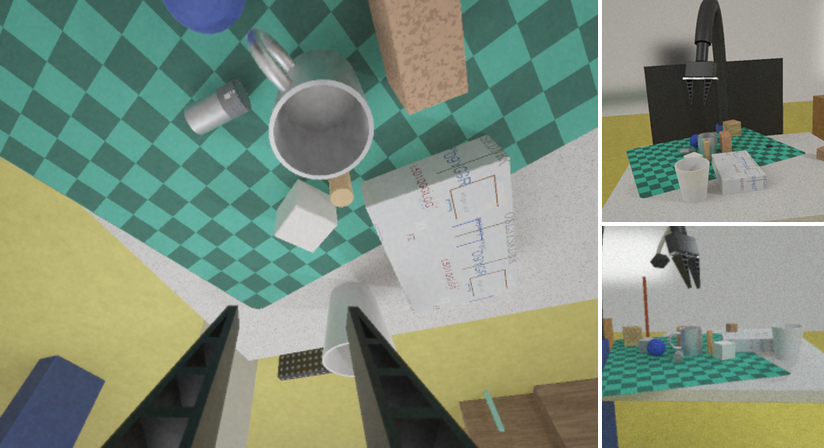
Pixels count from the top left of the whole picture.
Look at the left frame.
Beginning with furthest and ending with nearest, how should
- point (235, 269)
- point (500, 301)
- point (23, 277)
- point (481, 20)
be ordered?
point (23, 277) > point (500, 301) > point (235, 269) > point (481, 20)

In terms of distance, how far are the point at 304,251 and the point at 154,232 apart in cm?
18.2

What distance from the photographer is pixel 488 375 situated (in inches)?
83.48

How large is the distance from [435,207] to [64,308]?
6.869 ft

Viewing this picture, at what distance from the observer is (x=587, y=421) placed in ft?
6.426

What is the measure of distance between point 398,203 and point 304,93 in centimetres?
12.7

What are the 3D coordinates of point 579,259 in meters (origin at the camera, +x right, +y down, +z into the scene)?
(0.347, 0.044, 0.383)

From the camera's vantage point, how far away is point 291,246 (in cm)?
38.2

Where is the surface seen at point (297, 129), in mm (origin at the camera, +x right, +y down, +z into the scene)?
(-2, -81, 269)

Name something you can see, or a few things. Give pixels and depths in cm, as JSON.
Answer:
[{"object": "cylinder", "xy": [341, 190], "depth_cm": 23.8}, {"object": "battery", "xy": [217, 107], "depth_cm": 24.7}, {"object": "block", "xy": [305, 216], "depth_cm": 29.1}, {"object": "mug", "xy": [313, 115], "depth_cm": 27.1}, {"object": "cup", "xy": [338, 319], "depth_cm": 38.0}, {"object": "box", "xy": [422, 49], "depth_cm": 17.5}]

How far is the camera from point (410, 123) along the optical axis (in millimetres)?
277

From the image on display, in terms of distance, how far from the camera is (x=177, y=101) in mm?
270

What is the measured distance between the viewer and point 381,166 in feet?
1.004

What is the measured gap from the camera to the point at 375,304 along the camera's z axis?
403 mm

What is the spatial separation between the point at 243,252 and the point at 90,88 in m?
0.226

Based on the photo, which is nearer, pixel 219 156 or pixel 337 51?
pixel 337 51

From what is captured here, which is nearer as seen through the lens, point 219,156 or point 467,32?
point 467,32

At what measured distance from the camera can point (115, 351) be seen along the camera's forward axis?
6.708ft
